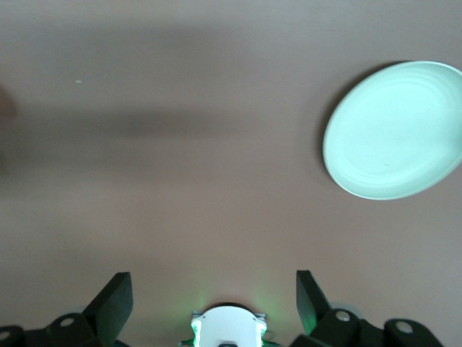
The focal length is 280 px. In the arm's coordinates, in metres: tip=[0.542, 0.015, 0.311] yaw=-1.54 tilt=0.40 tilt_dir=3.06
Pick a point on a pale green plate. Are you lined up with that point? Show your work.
Pale green plate: at (393, 134)
Going straight down, the gripper lands at: (233, 113)
Gap right in the image ≈ 0.257 m
Gap up in the image ≈ -0.033 m
Image right, in the arm's axes = (cos(yaw), sin(yaw)) = (cos(-1.54), sin(-1.54)) = (0.031, -1.000)
Image up, in the arm's axes = (-sin(yaw), cos(yaw)) = (1.000, 0.031)
Move = gap right * image right + gap up * image up = 0.257 * (0.031, -1.000) + (-0.033) * (1.000, 0.031) = (-0.025, -0.258) m
New position = tip + move = (0.542, 0.015) + (-0.025, -0.258) = (0.517, -0.243) m
Length of the move = sqrt((-0.025)^2 + (-0.258)^2) = 0.259 m
Lined up (within 0.02 m)? 0.259 >= 0.02, so no
